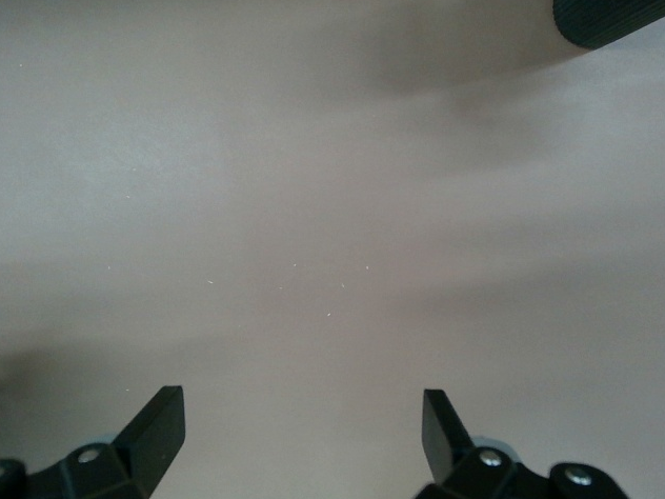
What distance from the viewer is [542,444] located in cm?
55.2

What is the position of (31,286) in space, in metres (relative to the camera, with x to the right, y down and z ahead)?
(-0.389, 0.048, 0.521)

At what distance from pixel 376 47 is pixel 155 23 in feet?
0.82

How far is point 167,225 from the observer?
502mm

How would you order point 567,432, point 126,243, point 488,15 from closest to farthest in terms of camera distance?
1. point 488,15
2. point 126,243
3. point 567,432

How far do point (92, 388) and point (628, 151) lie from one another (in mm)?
744

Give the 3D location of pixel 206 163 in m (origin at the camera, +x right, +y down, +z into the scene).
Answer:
(-0.150, -0.102, 0.486)

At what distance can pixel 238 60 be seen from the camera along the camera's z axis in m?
0.46

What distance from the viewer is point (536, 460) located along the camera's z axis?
0.56m

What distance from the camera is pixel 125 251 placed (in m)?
0.51

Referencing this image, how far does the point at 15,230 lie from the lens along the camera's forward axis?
507 mm

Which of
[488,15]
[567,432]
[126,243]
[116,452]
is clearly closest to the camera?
[116,452]

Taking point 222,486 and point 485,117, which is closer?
point 485,117

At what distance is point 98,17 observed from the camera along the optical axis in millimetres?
456

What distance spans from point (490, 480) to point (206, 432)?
0.55 metres

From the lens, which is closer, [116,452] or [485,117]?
[116,452]

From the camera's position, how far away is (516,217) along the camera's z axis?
491 millimetres

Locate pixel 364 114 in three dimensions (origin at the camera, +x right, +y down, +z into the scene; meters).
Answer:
(0.037, -0.156, 0.471)

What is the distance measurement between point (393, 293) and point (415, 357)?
9.3cm

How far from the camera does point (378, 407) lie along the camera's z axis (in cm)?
54.6

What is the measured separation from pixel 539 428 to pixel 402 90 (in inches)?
18.87

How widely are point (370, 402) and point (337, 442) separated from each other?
7.7 cm

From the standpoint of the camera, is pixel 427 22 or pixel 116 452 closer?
pixel 116 452
